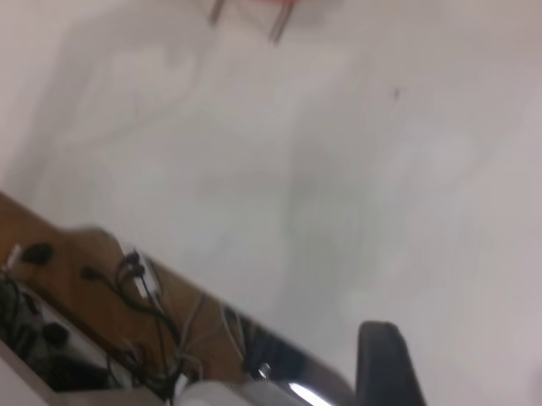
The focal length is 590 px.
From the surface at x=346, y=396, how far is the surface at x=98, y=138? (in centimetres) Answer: 39.9 centimetres.
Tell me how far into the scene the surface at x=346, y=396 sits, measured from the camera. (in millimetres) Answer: 481 millimetres.
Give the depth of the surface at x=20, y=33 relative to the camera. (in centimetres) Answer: 79.1 centimetres.
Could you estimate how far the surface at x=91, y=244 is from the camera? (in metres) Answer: 1.127 metres.
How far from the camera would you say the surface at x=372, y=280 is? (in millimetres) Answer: 495 millimetres.
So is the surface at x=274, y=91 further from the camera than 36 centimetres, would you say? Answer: Yes.
